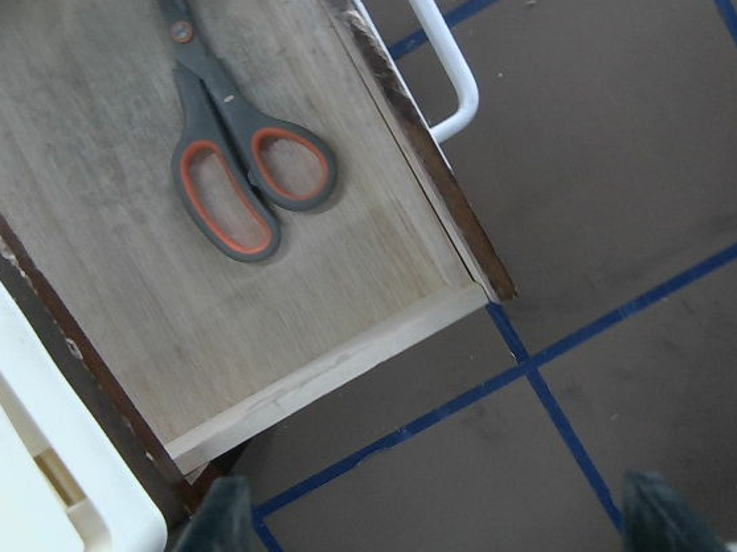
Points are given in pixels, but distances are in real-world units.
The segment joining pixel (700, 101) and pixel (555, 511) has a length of 31 centimetres.
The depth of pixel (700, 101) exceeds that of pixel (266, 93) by 10 centimetres.
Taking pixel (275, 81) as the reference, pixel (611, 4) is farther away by 9 centimetres.
